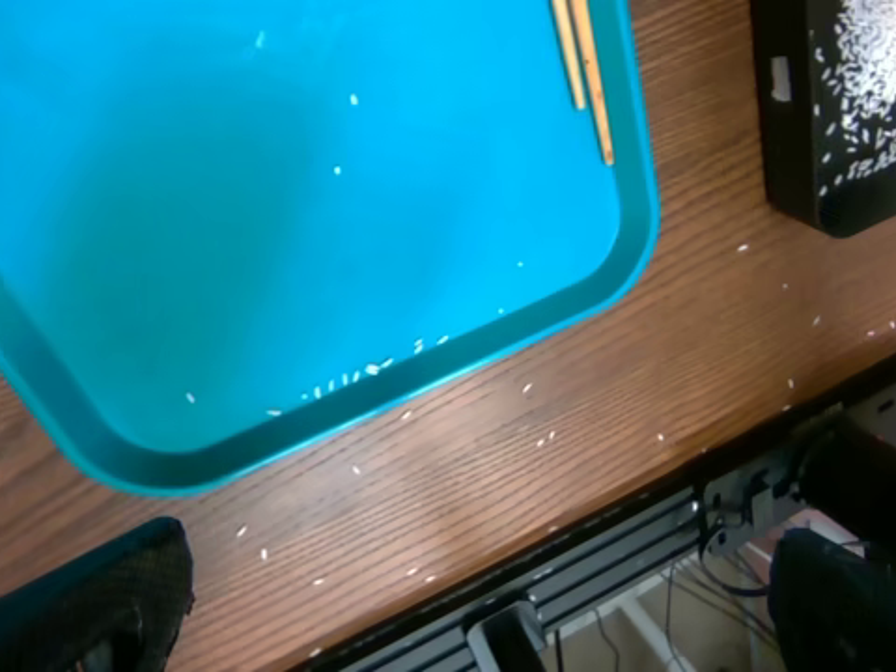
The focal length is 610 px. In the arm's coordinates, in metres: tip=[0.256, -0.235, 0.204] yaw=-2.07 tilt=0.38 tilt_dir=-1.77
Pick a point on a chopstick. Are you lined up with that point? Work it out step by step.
Chopstick: pixel (570, 64)
Going straight down, the gripper lands at: (320, 263)
Gap right in the picture: about 0.121 m
Gap up in the picture: about 0.089 m
Picture right, in the arm's axes = (cos(yaw), sin(yaw)) = (cos(-2.07), sin(-2.07)) = (-0.479, -0.878)
Picture up, in the arm's axes = (-sin(yaw), cos(yaw)) = (0.878, -0.479)
Move = gap right * picture right + gap up * picture up = 0.121 * (-0.479, -0.878) + 0.089 * (0.878, -0.479) = (0.020, -0.149) m
Goal = tip + move = (0.256, -0.235) + (0.020, -0.149) = (0.276, -0.384) m
Distance to move = sqrt(0.020^2 + (-0.149)^2) = 0.150 m
Lined up (within 0.02 m)? 0.150 >= 0.02, so no
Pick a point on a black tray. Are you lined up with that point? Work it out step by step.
Black tray: pixel (840, 208)
Going straight down, the gripper lands at: (320, 263)
Gap right in the picture: about 0.309 m
Gap up in the picture: about 0.016 m
Picture right, in the arm's axes = (cos(yaw), sin(yaw)) = (cos(-2.07), sin(-2.07)) = (-0.479, -0.878)
Picture up, in the arm's axes = (-sin(yaw), cos(yaw)) = (0.878, -0.479)
Move = gap right * picture right + gap up * picture up = 0.309 * (-0.479, -0.878) + 0.016 * (0.878, -0.479) = (-0.134, -0.279) m
Goal = tip + move = (0.256, -0.235) + (-0.134, -0.279) = (0.122, -0.514) m
Distance to move = sqrt((-0.134)^2 + (-0.279)^2) = 0.310 m
Lined up (within 0.02 m)? 0.310 >= 0.02, so no
